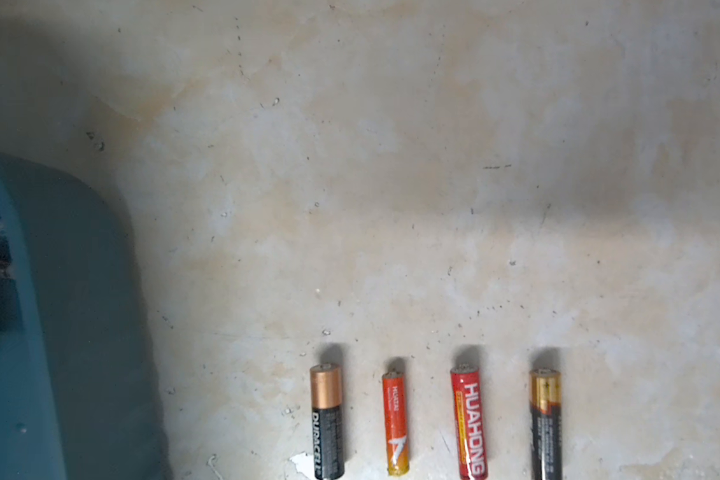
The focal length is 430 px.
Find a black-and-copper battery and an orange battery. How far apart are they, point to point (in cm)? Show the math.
Black-and-copper battery: at (544, 379), depth ≈ 18.8 cm
Orange battery: at (391, 381), depth ≈ 19.4 cm
Gap across the image ≈ 6.7 cm
Depth gap = 19.4 − 18.8 = 0.6 cm
Straight-line distance = √(gap across the image² + depth gap²) = √(6.7² + 0.6²) = 6.7 cm
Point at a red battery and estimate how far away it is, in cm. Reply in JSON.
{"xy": [468, 405], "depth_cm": 18.8}
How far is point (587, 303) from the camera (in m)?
0.196
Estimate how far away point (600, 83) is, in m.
0.189
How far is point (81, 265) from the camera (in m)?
0.161
